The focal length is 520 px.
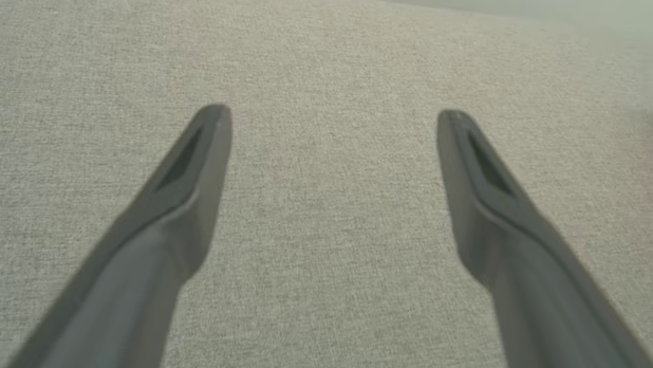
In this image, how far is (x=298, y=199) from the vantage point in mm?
284

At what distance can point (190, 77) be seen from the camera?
32.3cm

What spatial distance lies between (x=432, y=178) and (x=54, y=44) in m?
0.252

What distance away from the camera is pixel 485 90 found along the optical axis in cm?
40.6

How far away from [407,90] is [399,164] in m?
0.081

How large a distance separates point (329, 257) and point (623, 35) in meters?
0.537

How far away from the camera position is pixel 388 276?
10.63 inches

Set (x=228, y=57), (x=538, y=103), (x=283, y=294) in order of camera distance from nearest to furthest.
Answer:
(x=283, y=294), (x=228, y=57), (x=538, y=103)

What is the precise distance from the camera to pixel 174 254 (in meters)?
0.079

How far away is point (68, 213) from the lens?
243 mm

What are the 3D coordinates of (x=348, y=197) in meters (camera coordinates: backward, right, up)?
(-0.294, 0.013, -0.007)

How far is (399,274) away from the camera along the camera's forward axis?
0.273 m

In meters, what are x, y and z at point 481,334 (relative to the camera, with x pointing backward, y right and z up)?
(-0.266, 0.076, -0.072)

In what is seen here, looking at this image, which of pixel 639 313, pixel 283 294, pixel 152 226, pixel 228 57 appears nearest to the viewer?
pixel 152 226

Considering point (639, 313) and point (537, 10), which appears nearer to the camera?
point (639, 313)

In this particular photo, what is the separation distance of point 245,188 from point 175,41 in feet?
0.442

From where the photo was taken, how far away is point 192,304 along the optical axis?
0.769ft

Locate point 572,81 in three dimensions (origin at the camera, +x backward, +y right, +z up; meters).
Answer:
(-0.461, 0.225, 0.093)

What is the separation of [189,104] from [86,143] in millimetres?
65

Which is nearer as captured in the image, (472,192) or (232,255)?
(472,192)

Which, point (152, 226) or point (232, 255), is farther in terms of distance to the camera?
point (232, 255)

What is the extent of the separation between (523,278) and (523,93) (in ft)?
1.246

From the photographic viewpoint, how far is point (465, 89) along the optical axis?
39.7 cm
